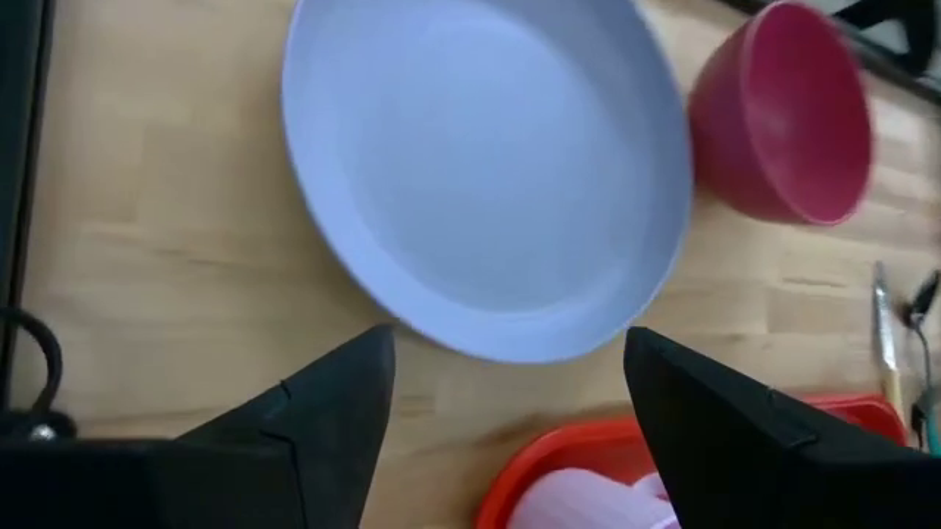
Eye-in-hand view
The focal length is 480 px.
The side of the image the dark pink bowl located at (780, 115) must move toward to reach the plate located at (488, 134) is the left.
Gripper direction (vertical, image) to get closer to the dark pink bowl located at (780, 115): up.
